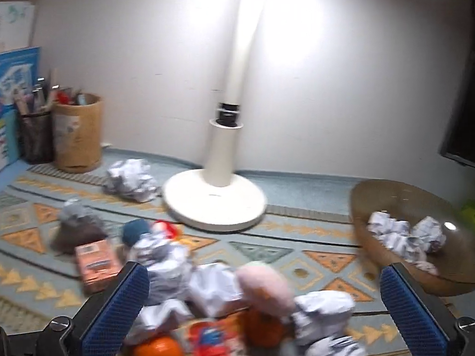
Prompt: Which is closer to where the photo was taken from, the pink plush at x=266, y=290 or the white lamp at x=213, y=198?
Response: The pink plush is closest.

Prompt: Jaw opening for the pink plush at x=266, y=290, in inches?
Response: Around 1.3 inches across.

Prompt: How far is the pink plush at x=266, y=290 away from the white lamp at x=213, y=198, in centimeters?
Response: It's about 24.0 centimeters.

